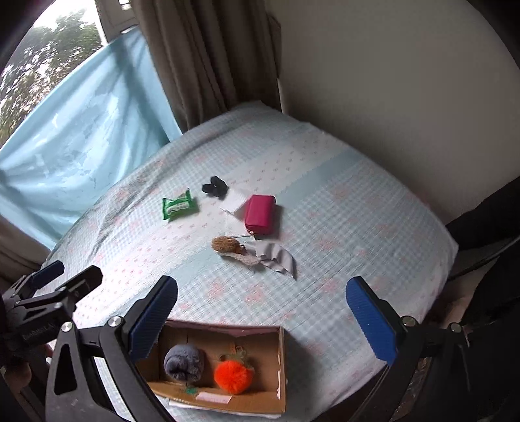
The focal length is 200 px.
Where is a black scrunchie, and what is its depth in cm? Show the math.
Location: (215, 187)
Edges: (209, 196), (221, 179)
Size in pixels = sqrt((221 - 209)**2 + (196 - 179)**2) = 21 px
Physical size ~ 6.3 cm
Depth = focal length * physical size / size in pixels = 200 * 6.3 / 21 = 60.0 cm
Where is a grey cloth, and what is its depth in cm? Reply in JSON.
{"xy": [276, 257], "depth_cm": 44.1}
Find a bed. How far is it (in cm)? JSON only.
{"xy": [357, 227], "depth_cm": 46.2}
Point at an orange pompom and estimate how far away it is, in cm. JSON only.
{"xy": [233, 377], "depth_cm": 28.1}
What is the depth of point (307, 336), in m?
0.354
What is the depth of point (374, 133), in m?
0.608
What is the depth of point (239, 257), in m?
0.448
